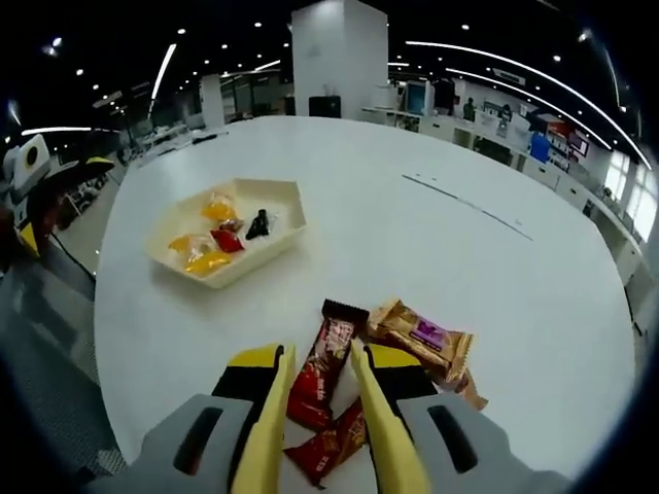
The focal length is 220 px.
What's the range from the camera to the spot at pixel 251,269? Reply in plain English.
Its depth is about 21.3 cm.

Estimate how far from the lens the red snack bar located at 327,355 is. Reply in plain English.
It's 13.6 cm away.

Is the gold packet located at 422,334 at a shallower depth than the spot at pixel 513,263? Yes or no?
Yes

Could you estimate how far the spot at pixel 345,249 is from the camera? Reply in plain English.
24.0 cm from the camera.

How far does the camera sit from the tray located at 211,278? Reply in plain English.
Maybe 17.4 cm.

What's nearer the camera in this picture, the spot at pixel 392,74 or the round white table located at 463,237? Reply in plain English.
I'd say the round white table located at 463,237.

